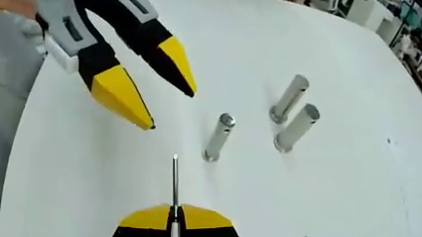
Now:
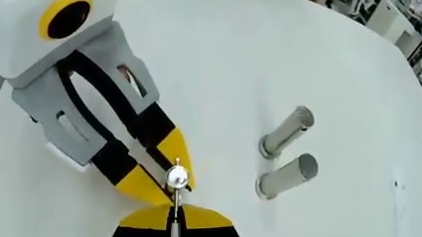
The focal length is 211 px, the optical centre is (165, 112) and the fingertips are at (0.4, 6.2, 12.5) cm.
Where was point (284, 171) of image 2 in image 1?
[293, 124]
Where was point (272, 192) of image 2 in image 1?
[287, 145]
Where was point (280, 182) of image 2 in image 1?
[292, 134]
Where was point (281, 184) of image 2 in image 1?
[294, 135]
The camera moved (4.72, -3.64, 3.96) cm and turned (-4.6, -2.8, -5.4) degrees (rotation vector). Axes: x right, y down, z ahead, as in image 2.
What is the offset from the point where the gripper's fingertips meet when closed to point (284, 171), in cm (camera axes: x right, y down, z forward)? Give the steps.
Match in image 1: (293, 124)
Lens distortion: too large to triangulate
Estimated depth ≈ 13.5 cm
Right of the camera ≈ 8.9 cm
Down from the camera ≈ 4.4 cm
From the fingertips = (right, down, depth) - fingertips = (8.9, 4.4, 13.5) - (0.4, 6.2, 12.5) = (8.5, -1.8, 1.0) cm
Between the fingers? no
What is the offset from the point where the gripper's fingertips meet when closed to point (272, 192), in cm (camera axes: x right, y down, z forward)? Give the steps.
Match in image 1: (287, 145)
Lens distortion: too large to triangulate
Estimated depth ≈ 15.4 cm
Right of the camera ≈ 9.1 cm
Down from the camera ≈ 6.9 cm
From the fingertips = (right, down, depth) - fingertips = (9.1, 6.9, 15.4) - (0.4, 6.2, 12.5) = (8.7, 0.7, 2.9) cm
Between the fingers? no
